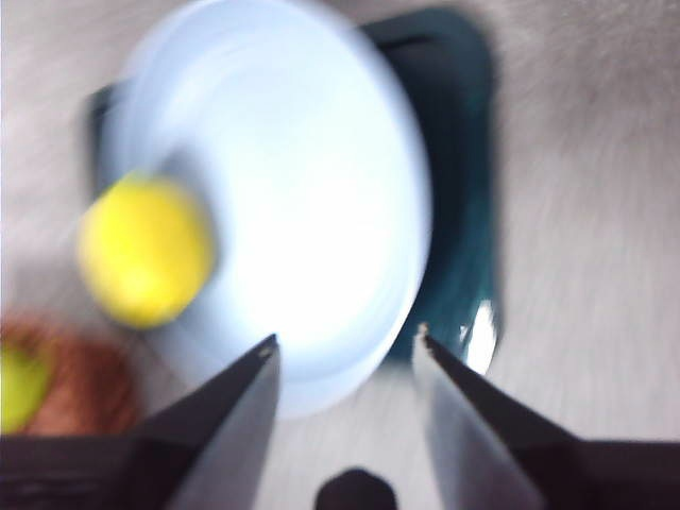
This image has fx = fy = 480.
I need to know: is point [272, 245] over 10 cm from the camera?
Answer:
yes
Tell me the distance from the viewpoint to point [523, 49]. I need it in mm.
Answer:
185 mm
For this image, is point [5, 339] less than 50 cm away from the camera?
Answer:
yes
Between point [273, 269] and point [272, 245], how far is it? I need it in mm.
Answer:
13 mm
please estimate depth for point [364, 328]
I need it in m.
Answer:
0.225 m
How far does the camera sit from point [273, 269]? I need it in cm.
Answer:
25.7 cm
